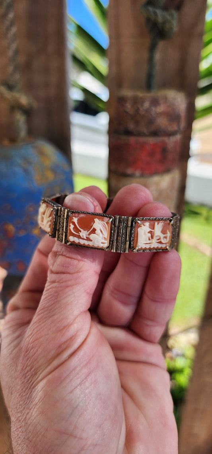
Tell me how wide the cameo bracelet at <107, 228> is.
0.6 inches.
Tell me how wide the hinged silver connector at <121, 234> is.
0.3 inches.
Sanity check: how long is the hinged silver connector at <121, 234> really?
0.6 inches.
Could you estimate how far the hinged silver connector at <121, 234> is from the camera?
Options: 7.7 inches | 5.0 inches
7.7 inches
